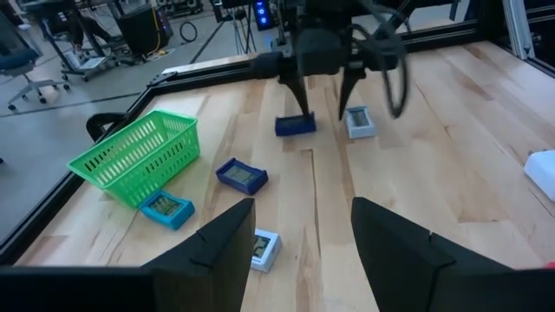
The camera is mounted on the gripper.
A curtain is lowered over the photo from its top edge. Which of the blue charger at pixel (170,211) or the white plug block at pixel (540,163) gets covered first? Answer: the white plug block
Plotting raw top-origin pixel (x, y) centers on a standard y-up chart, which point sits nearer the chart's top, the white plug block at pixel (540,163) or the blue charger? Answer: the blue charger
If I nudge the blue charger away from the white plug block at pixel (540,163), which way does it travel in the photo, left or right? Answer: left
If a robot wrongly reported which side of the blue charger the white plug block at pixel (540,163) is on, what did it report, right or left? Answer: left
